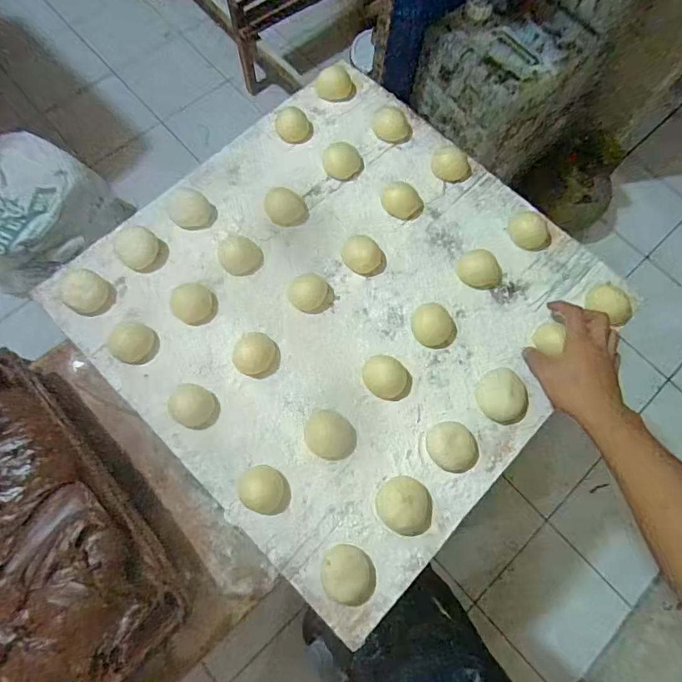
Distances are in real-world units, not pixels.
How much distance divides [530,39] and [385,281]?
86.5cm

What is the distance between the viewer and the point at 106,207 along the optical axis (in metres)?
1.43

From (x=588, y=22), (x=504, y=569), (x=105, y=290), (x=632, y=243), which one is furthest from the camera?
(x=632, y=243)

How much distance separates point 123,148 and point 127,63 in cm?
53.6

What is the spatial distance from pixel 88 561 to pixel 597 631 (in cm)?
127.6

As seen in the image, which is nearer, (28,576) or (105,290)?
(28,576)

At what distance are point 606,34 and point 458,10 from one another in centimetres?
37.4

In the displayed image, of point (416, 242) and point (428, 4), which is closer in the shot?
point (416, 242)

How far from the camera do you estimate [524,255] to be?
646mm

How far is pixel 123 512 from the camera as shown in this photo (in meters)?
0.51

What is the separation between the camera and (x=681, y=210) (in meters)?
1.81

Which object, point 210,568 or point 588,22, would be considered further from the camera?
point 588,22

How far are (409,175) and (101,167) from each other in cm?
142.3

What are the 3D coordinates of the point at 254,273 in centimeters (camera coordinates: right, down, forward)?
(-11.6, -9.0, 61.6)

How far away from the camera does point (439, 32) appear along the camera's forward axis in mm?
1093

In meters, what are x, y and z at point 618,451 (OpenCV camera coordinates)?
(0.256, 0.102, 0.426)

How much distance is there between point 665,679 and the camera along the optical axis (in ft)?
3.37

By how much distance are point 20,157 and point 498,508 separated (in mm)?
1704

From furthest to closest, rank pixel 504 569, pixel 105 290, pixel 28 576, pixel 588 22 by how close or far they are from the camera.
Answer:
1. pixel 504 569
2. pixel 588 22
3. pixel 105 290
4. pixel 28 576

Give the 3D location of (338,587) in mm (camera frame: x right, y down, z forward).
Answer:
(-2, 254, 476)

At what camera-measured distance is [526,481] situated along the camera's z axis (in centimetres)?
133.8

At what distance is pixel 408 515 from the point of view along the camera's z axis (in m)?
0.50

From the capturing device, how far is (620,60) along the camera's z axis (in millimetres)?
1226
